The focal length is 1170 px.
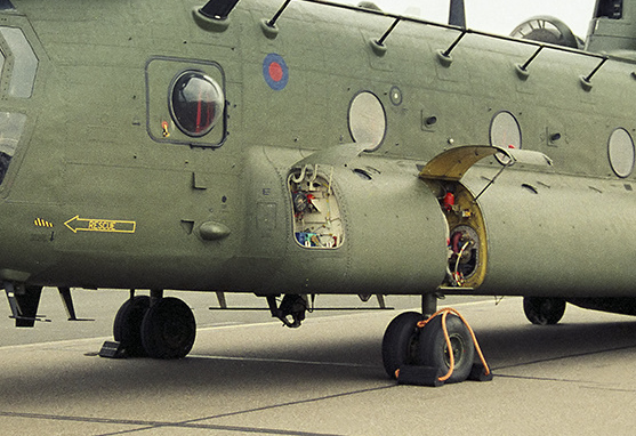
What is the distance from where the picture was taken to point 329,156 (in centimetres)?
1081

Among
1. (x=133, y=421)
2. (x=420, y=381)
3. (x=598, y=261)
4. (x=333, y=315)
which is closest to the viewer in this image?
(x=133, y=421)

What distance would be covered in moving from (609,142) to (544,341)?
8.87 feet

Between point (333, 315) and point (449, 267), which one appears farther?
point (333, 315)

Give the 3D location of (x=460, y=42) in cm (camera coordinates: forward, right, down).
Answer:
(1304, 161, -197)

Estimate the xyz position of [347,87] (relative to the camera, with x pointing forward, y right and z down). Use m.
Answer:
(11.53, 0.29, -1.30)

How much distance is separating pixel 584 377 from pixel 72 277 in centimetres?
519

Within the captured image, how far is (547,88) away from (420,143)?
8.42ft

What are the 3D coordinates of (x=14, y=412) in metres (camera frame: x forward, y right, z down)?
(9.27, -2.38, 1.52)

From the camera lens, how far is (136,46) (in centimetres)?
999

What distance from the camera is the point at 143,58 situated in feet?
32.8

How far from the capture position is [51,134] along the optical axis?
9.37 meters

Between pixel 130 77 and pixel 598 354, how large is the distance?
6.83 meters

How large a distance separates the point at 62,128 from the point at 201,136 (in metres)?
1.33

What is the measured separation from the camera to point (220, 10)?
1060 cm

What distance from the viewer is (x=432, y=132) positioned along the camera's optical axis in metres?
12.3

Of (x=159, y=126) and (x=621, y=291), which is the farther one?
(x=621, y=291)

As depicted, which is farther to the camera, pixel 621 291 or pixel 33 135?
pixel 621 291

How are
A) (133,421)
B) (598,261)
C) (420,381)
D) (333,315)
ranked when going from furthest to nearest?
(333,315)
(598,261)
(420,381)
(133,421)

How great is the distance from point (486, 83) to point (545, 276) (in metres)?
2.34

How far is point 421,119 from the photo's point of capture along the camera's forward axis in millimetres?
12207

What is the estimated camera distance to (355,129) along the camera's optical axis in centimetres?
1154

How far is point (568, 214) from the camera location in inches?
502
